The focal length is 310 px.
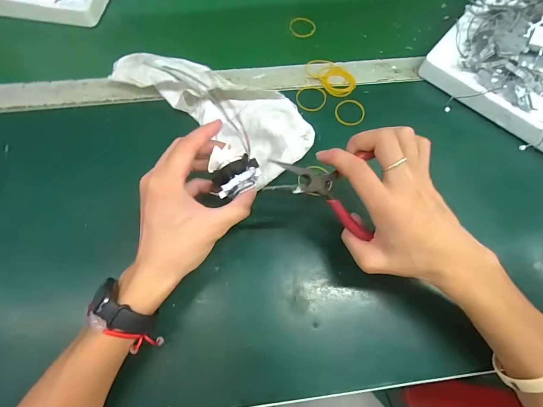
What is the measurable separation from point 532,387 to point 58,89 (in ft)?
1.936

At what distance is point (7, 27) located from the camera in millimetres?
499

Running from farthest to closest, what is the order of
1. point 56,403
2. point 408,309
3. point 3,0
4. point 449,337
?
point 3,0, point 408,309, point 449,337, point 56,403

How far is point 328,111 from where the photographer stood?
1.323 feet

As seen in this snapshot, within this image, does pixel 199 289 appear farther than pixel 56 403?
Yes

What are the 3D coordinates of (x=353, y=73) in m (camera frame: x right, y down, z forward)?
(0.113, -0.180, 0.433)

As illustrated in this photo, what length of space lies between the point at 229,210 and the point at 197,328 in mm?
204

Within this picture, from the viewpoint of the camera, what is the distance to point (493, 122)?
40.0cm

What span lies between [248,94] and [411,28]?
0.294 metres

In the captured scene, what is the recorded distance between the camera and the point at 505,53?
38.1cm

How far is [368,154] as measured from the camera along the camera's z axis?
261mm

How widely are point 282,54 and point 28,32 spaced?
41.4 centimetres

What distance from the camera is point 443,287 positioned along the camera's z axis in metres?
0.255

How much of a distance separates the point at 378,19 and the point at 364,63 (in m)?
0.105

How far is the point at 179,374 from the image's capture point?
14.83 inches

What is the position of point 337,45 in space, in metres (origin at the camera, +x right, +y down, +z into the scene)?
(0.106, -0.254, 0.501)

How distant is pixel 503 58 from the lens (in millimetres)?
388

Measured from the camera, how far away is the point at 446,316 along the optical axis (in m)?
0.330

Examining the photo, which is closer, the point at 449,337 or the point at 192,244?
the point at 192,244

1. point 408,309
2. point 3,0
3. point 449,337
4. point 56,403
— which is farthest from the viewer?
point 3,0

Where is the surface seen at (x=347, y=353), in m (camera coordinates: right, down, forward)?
(0.095, 0.188, 0.391)

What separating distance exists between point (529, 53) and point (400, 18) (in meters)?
0.179

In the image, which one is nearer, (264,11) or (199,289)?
(199,289)
